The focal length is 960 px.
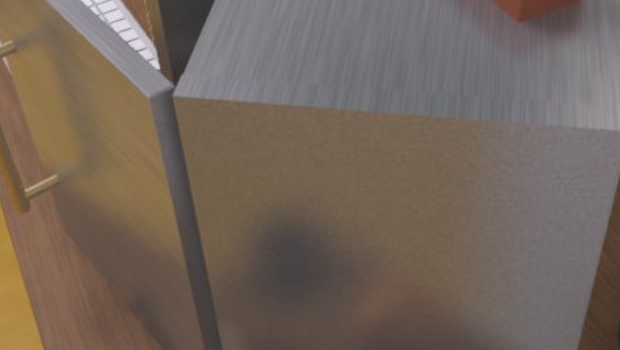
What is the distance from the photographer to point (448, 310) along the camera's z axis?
518 mm

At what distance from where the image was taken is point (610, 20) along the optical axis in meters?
0.468

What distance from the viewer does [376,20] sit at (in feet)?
1.566

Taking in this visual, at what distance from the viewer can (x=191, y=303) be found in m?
0.556

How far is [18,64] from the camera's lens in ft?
2.062

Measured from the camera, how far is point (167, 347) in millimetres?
665

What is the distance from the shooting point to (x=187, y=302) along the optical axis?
56.2 cm
